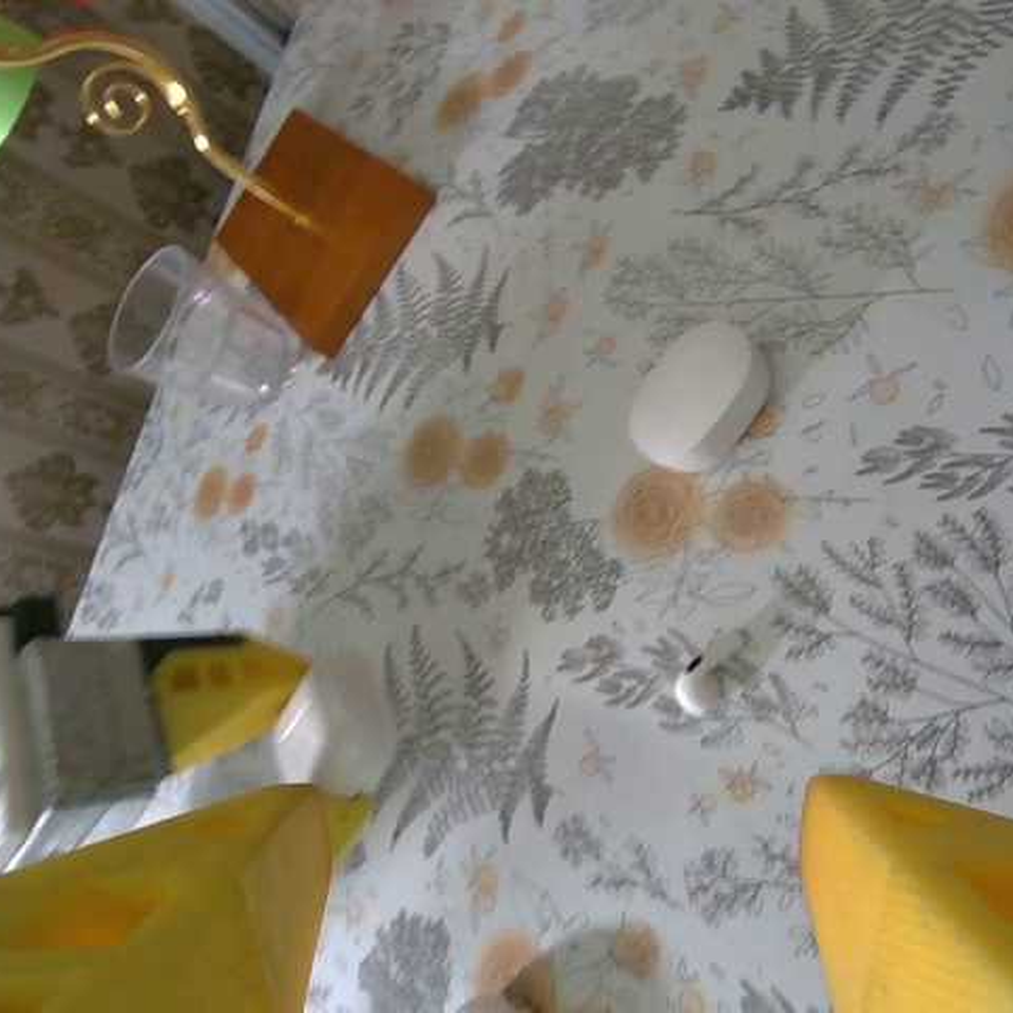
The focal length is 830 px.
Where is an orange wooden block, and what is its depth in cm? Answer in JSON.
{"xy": [321, 279], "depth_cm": 52.2}
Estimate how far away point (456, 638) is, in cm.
38.6
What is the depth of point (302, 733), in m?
0.263
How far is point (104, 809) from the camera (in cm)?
17.5
